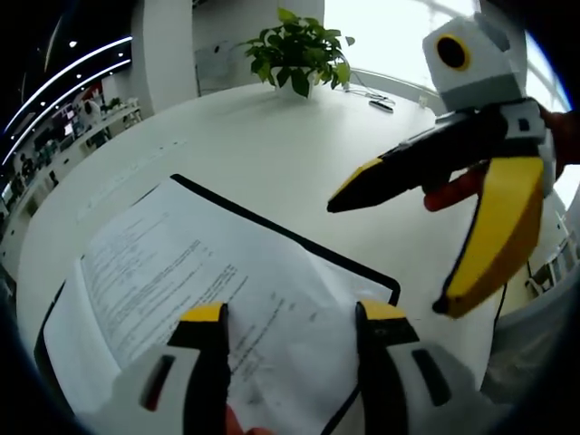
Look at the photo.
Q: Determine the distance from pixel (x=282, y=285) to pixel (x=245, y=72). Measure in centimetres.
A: It's about 293.4 centimetres.
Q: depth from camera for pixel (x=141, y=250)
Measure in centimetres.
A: It's about 14.5 centimetres away.
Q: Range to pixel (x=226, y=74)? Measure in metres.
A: 2.182 metres.
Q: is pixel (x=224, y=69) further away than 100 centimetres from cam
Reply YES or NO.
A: YES
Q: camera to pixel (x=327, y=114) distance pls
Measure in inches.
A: I'd estimate 18.0 inches.
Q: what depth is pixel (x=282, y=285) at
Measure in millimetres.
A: About 130 millimetres from the camera.
